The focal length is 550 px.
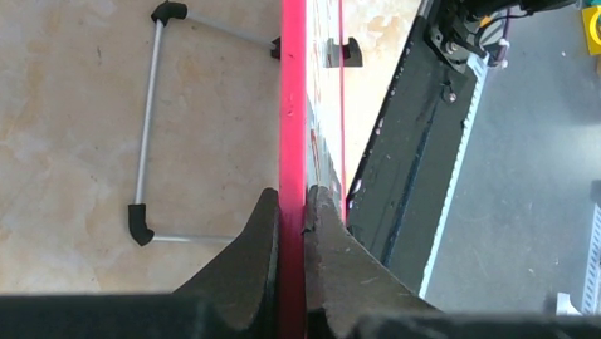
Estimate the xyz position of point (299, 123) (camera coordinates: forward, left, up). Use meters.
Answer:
(0.131, 0.000, 0.011)

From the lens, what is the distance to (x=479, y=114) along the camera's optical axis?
0.62 metres

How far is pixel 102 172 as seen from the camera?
31.9 cm

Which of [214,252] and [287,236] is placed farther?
[214,252]

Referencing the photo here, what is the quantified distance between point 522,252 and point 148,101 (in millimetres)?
504

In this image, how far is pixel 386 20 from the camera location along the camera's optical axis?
1.709 ft

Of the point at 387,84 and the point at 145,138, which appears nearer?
the point at 145,138

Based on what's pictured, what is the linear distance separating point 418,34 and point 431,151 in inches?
4.76

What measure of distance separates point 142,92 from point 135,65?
0.056 feet

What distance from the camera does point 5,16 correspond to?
286 millimetres

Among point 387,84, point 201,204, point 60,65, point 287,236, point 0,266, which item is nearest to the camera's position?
point 287,236

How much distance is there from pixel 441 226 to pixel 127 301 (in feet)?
1.77

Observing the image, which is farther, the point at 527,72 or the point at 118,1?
the point at 527,72

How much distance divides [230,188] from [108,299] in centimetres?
34.7

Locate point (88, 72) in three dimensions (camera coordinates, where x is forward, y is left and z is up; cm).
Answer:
(31.5, 12.5, 5.8)

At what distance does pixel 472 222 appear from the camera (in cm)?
58.9

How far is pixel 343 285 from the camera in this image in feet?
0.27

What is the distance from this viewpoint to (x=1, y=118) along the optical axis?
11.12 inches

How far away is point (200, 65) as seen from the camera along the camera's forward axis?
36.9cm

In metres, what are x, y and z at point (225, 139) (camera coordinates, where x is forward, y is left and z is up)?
(0.380, 0.052, 0.021)

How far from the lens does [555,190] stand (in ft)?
2.43

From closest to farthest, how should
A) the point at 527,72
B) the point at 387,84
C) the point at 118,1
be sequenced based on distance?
the point at 118,1 < the point at 387,84 < the point at 527,72

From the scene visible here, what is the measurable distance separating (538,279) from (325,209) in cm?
64.1
